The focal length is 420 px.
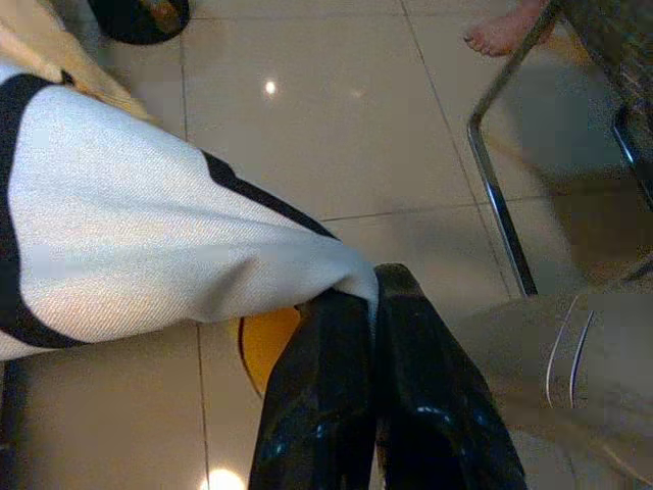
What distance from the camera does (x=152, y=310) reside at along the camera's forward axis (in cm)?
6.5

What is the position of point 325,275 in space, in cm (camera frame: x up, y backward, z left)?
(-0.5, -7.2, 0.1)

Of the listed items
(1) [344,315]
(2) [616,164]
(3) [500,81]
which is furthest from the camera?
(2) [616,164]

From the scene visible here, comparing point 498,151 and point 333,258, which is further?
point 498,151

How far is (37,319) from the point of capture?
6.5 cm

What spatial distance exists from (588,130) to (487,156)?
28.3 cm

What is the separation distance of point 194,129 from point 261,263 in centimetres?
80.7

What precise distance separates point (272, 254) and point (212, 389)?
1.973 ft

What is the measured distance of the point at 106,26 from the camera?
33.47 inches

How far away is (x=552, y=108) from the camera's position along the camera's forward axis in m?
0.940

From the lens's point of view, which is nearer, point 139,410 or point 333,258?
point 333,258

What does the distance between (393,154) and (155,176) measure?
31.09 inches

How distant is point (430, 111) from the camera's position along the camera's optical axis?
34.56 inches

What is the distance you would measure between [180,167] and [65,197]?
20mm

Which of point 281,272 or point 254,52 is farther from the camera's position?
point 254,52

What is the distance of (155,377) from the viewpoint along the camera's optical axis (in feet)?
1.985

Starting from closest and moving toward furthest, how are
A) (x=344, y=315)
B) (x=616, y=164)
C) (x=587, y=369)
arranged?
1. (x=344, y=315)
2. (x=587, y=369)
3. (x=616, y=164)

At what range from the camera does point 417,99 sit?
884mm

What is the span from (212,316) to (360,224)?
70.7cm

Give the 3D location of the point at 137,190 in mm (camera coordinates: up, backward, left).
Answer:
(10, -75, 35)

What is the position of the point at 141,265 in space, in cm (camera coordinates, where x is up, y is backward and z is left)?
(-0.3, -6.6, 3.0)

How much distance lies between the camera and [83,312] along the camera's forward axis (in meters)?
0.064

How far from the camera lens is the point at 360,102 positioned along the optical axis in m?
0.861
